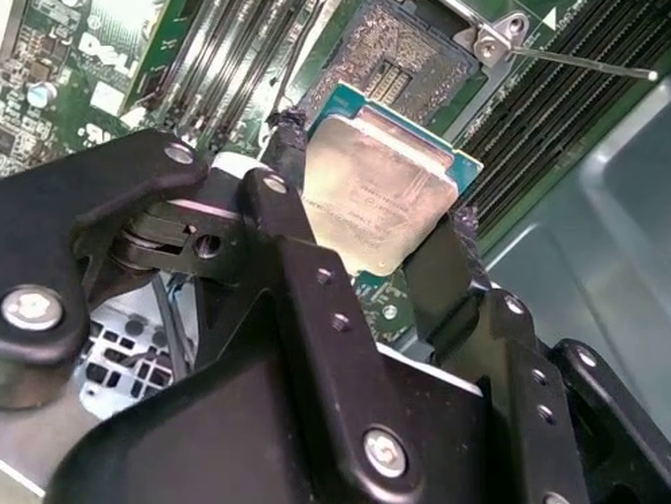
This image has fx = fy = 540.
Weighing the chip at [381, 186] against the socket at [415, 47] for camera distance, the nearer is the chip.
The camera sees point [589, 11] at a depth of 19.2 centimeters.
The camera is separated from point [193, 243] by 10.2 centimeters.
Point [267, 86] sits 21.5 centimeters from the camera.
